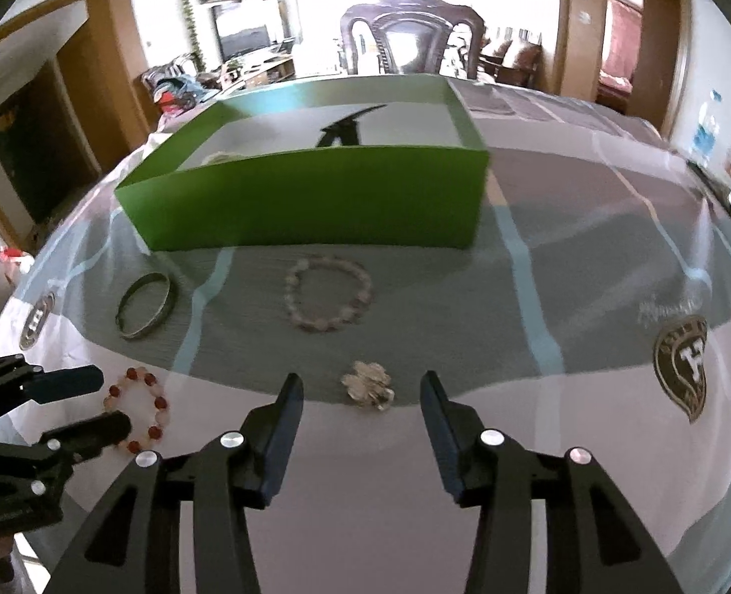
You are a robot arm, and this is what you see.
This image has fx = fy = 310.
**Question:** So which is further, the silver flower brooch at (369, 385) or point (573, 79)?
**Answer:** point (573, 79)

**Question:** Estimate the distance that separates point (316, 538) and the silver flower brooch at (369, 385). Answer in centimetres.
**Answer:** 7.9 centimeters

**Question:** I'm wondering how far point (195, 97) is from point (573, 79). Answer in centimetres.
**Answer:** 308.1 centimeters

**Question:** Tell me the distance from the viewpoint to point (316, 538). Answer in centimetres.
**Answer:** 10.2 centimeters

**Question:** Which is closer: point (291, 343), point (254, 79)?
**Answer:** point (291, 343)

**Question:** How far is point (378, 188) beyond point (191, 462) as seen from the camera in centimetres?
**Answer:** 10.1 centimeters

